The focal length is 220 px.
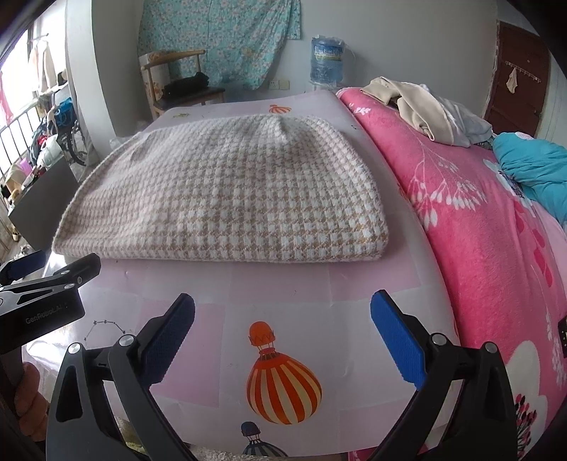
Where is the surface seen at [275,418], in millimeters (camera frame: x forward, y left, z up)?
(132, 5, -151)

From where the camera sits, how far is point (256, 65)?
4.593 feet

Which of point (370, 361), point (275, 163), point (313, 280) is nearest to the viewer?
point (370, 361)

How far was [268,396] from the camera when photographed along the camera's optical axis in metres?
0.145

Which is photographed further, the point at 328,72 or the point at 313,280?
the point at 328,72

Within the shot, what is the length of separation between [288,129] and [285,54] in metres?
1.683

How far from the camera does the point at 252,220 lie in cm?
21.8

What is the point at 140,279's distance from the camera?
0.208m

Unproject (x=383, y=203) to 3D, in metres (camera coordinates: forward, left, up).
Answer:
(0.263, -0.133, 0.041)

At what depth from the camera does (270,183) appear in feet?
0.788

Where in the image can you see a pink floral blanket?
(478, 231)

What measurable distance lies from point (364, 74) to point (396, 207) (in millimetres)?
1953

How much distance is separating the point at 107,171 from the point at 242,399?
41.5 cm

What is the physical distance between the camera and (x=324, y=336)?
0.586 feet

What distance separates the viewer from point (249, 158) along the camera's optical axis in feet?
0.832

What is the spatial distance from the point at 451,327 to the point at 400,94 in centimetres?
61.4

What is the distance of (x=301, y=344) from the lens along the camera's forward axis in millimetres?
175

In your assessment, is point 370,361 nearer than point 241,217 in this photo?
Yes
